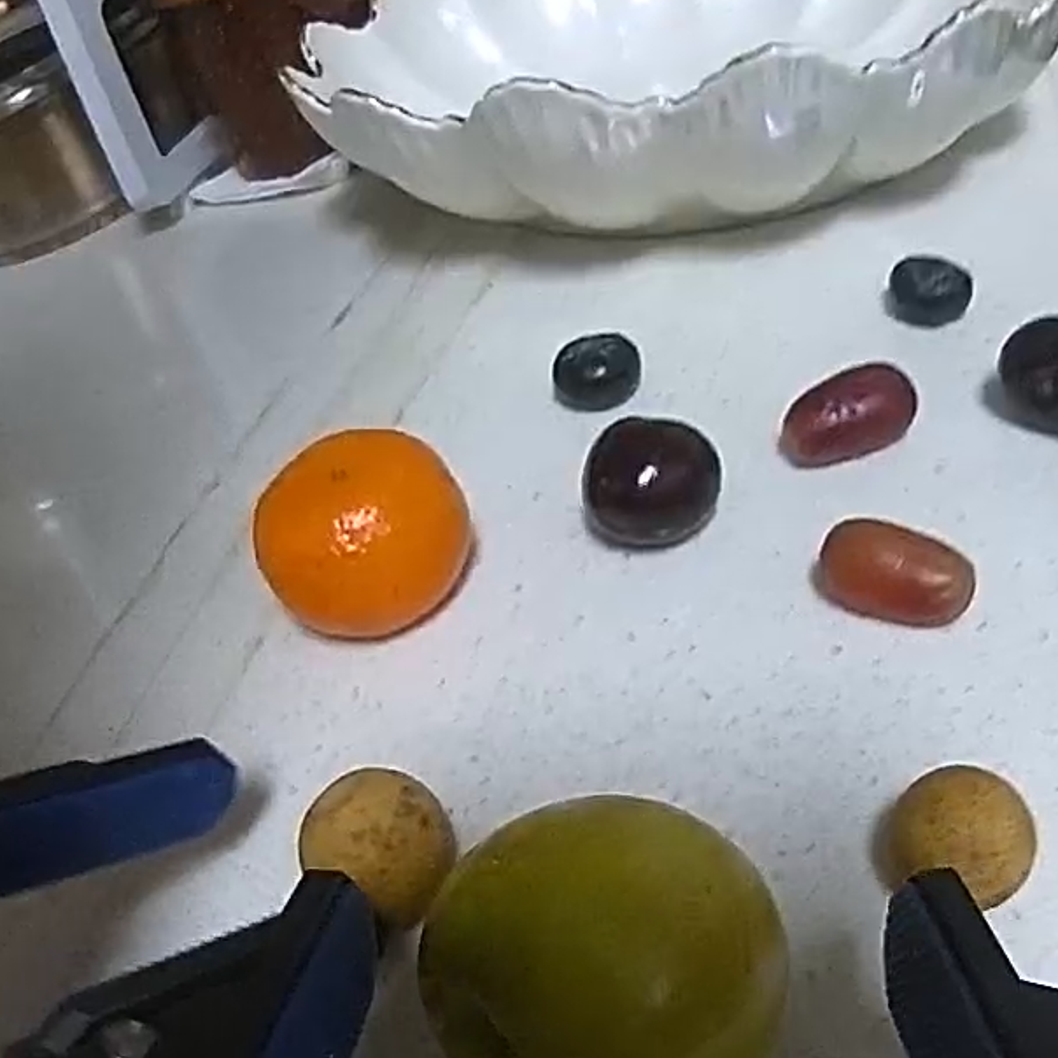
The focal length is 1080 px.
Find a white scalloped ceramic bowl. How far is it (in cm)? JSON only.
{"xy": [745, 60], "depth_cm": 23.5}
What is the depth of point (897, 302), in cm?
26.8
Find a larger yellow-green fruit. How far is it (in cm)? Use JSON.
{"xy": [598, 953], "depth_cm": 12.0}
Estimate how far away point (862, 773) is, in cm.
17.9
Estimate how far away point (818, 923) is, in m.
0.161
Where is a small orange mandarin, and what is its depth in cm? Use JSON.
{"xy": [365, 542], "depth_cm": 20.7}
